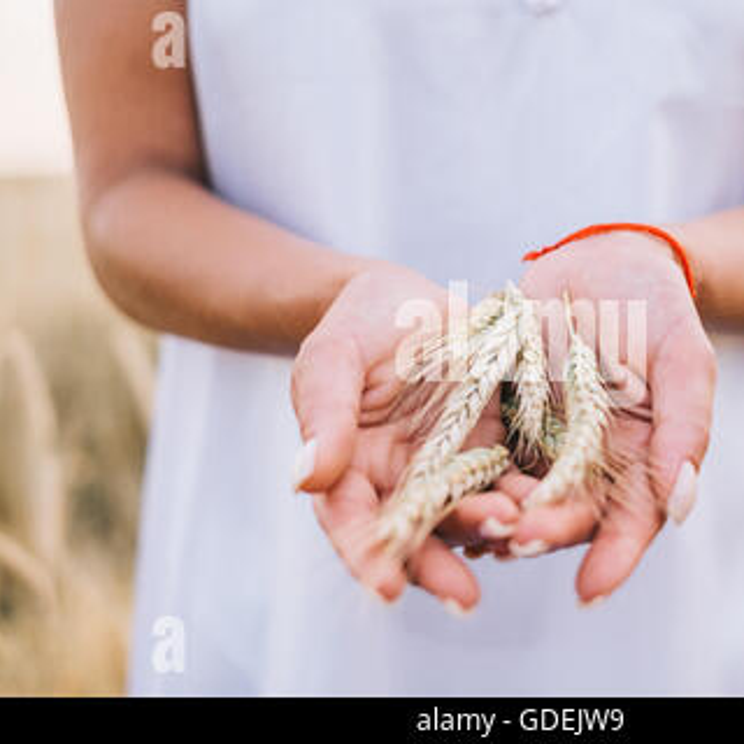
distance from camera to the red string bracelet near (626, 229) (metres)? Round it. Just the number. 0.64
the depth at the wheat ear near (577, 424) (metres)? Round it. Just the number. 0.56
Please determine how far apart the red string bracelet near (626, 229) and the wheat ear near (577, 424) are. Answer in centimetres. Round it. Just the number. 11
